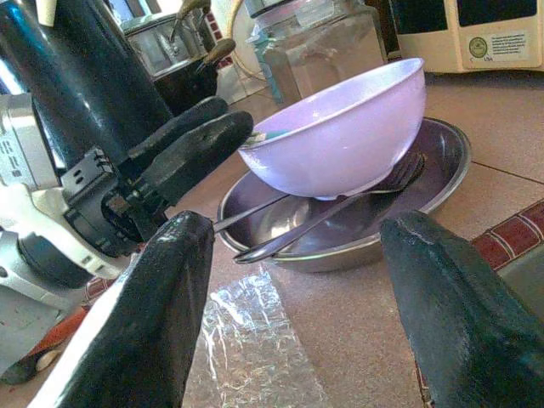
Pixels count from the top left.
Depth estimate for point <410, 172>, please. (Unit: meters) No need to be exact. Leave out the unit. 0.25
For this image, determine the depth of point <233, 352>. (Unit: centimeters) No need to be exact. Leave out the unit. 19
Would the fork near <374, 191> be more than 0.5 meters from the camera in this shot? no
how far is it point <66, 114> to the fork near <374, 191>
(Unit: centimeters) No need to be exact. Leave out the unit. 34
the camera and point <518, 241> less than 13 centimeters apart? no
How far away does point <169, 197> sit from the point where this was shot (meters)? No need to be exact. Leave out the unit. 0.19
